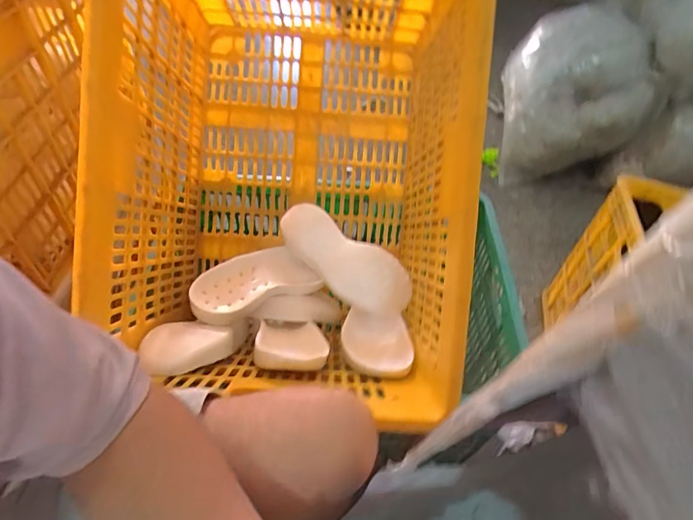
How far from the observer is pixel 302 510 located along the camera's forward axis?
0.342m

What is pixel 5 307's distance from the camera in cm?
23.3

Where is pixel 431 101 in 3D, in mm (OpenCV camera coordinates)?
(148, -277, 756)

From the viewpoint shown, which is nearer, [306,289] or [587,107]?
[306,289]

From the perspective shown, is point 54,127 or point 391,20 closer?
point 54,127

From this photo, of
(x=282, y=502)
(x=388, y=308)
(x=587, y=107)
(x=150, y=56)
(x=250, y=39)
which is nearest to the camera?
(x=282, y=502)

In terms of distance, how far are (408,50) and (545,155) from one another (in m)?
0.958

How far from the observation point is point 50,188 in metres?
0.676

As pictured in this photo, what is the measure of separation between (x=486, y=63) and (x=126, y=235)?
536mm

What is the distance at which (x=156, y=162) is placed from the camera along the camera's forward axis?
68.4 centimetres

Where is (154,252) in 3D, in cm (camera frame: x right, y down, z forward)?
(-31.5, -1.2, 71.1)

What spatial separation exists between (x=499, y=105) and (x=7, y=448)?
2275 millimetres

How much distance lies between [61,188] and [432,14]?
75.7cm

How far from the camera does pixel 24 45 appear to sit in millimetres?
587

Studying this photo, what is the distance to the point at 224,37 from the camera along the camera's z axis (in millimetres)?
863

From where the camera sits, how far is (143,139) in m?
0.635

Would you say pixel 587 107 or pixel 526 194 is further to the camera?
pixel 526 194

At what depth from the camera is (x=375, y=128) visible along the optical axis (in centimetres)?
90.2

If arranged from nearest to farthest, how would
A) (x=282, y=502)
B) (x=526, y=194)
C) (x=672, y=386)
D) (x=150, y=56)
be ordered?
(x=672, y=386)
(x=282, y=502)
(x=150, y=56)
(x=526, y=194)

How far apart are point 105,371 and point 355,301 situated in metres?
0.535

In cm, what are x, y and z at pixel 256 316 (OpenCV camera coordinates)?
(-16.8, 10.6, 81.0)

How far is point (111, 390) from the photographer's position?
28.3 cm

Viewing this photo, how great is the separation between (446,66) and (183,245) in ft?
1.879
